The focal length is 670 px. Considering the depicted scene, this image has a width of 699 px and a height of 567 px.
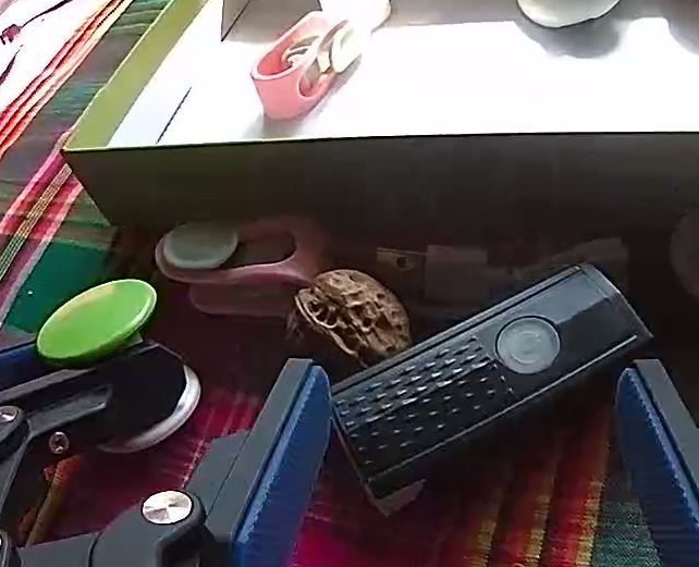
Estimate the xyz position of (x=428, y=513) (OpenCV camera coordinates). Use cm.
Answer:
(1.6, 5.0, 13.9)

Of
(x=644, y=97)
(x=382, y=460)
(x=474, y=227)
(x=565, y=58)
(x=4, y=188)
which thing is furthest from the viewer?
(x=4, y=188)

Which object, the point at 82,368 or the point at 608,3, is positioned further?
the point at 608,3

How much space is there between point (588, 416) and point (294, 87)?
14.6cm

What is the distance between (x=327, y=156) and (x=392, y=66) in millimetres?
84

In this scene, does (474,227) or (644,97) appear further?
(644,97)

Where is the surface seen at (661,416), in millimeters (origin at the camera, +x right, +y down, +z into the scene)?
(47, 21, 93)

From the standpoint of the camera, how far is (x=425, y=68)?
0.752ft

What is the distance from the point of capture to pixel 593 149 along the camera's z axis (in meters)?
0.14

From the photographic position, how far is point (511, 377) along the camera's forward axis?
0.13 metres

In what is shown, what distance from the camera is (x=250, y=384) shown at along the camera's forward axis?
0.567ft

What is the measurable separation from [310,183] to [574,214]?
69mm

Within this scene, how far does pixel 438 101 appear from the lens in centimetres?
21.6

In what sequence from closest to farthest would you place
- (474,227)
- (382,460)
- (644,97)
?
(382,460), (474,227), (644,97)

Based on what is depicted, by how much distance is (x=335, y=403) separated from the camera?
13.6 centimetres

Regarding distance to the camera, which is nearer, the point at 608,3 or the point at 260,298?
the point at 260,298

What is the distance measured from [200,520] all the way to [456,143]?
0.11 m

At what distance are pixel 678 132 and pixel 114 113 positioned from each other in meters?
0.18

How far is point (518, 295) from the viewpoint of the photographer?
0.458 feet

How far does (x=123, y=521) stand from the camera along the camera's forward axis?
0.08 metres

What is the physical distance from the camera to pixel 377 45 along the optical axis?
0.24 metres

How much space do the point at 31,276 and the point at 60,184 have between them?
0.155 feet

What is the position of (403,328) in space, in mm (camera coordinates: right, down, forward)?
(12, 10, 151)
